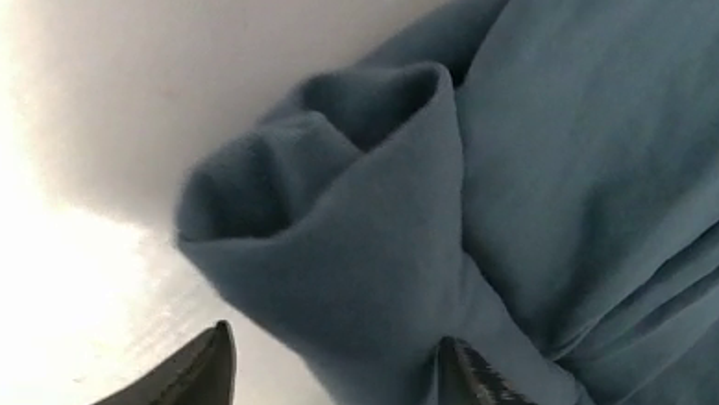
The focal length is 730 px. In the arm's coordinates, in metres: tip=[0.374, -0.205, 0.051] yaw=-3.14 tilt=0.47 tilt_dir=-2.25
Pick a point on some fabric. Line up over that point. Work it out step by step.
Fabric: at (649, 171)
Spot straight below the gripper: (336, 349)
Gap right in the picture: about 0.089 m
Gap up in the picture: about 0.019 m
Picture right, in the arm's axes = (cos(yaw), sin(yaw)) = (cos(-3.14), sin(-3.14)) = (-1.000, -0.002)
Picture up, in the arm's axes = (-sin(yaw), cos(yaw)) = (0.002, -1.000)
Move = gap right * picture right + gap up * picture up = 0.089 * (-1.000, -0.002) + 0.019 * (0.002, -1.000) = (-0.089, -0.019) m
Goal = tip + move = (0.374, -0.205) + (-0.089, -0.019) = (0.285, -0.224) m
Length of the move = sqrt((-0.089)^2 + (-0.019)^2) = 0.091 m
Lined up before the move (within 0.02 m)? 0.091 >= 0.02, so no
